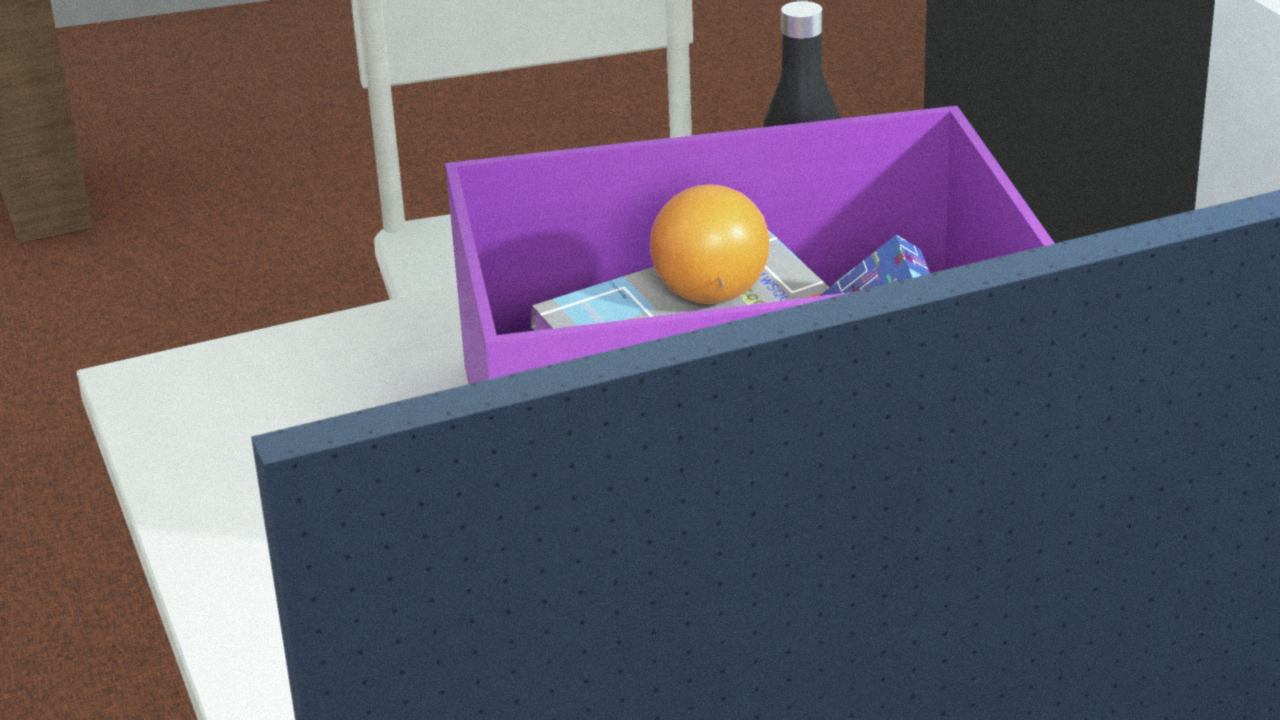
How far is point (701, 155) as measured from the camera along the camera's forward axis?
164.9cm

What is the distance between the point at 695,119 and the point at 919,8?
2.223 ft

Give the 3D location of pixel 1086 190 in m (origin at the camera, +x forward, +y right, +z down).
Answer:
(3.530, 0.696, -0.264)

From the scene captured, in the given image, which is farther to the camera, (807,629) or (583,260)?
(583,260)

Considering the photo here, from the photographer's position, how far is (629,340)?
1.42 metres

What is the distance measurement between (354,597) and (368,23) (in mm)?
1970

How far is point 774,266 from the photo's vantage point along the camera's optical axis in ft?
5.33

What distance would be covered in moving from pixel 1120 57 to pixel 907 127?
6.120ft

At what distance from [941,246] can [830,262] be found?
87mm

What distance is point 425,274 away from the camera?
2774 millimetres

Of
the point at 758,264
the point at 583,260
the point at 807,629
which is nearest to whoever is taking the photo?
the point at 807,629

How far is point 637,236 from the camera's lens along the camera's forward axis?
1.67 m

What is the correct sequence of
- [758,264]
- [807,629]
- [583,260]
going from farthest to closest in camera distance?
1. [583,260]
2. [758,264]
3. [807,629]

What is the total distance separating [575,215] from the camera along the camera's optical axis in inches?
65.22

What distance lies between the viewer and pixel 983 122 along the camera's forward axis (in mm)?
3576

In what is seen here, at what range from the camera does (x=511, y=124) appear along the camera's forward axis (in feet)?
13.84

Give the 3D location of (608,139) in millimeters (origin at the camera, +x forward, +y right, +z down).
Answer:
(4145, -58, -404)

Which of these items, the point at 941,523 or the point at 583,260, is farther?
the point at 583,260

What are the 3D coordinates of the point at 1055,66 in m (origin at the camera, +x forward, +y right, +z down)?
(3.393, 0.623, -0.440)

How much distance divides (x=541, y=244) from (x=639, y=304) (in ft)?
0.40

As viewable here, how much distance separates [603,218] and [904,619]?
2.504 ft

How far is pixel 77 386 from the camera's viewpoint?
3472mm

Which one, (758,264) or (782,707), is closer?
(782,707)
